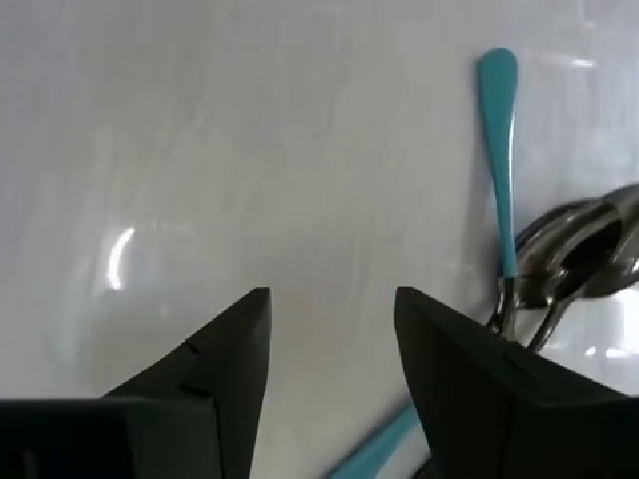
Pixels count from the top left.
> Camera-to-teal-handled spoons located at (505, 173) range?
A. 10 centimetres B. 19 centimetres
B. 19 centimetres
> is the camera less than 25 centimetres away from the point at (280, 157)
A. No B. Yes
B. Yes
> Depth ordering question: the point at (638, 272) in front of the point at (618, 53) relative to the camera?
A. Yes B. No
A. Yes
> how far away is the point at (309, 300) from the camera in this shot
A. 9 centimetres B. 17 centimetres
B. 17 centimetres
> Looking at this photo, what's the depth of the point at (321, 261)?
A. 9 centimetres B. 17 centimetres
B. 17 centimetres
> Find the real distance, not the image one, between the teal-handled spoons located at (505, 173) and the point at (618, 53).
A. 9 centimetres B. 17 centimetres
A. 9 centimetres
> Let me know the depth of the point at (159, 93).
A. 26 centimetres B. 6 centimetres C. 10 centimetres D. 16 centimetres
D. 16 centimetres
